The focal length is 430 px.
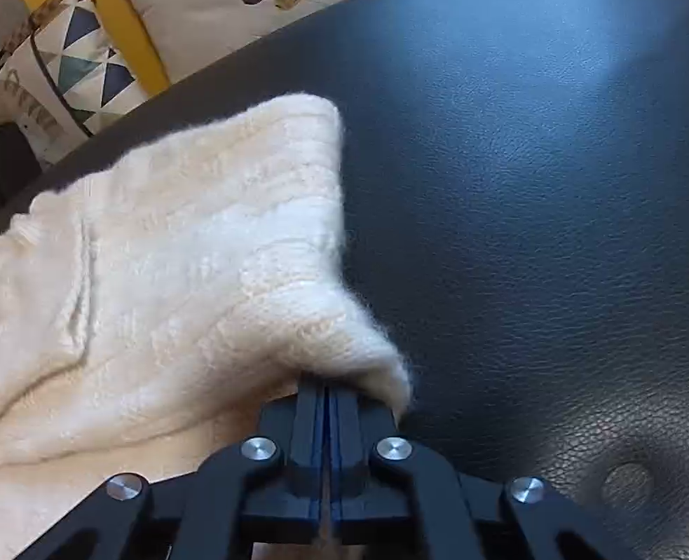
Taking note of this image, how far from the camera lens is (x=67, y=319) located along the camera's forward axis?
14.3cm

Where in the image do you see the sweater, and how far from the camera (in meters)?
[171,264], 0.142 meters

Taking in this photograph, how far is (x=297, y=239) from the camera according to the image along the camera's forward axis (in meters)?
0.127

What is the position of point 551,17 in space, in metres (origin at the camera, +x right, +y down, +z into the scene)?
(0.116, -0.141, 0.184)

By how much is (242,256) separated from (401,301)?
5.2 centimetres

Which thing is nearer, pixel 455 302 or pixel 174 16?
pixel 455 302

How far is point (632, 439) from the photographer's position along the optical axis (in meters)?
0.090

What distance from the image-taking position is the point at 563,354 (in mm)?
110

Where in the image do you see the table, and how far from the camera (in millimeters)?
(619,180), 128 millimeters

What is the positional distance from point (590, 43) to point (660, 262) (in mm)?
126

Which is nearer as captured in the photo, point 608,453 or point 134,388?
point 608,453

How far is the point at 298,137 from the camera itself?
0.157m

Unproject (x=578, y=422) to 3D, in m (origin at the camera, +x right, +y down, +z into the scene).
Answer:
(0.062, 0.039, 0.099)

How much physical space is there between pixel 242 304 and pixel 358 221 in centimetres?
6.6

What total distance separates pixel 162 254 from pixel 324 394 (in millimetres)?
85

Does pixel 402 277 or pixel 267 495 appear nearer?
pixel 267 495

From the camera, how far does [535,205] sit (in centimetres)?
13.6

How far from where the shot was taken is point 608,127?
13.9 cm

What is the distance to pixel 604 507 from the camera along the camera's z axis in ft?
0.275
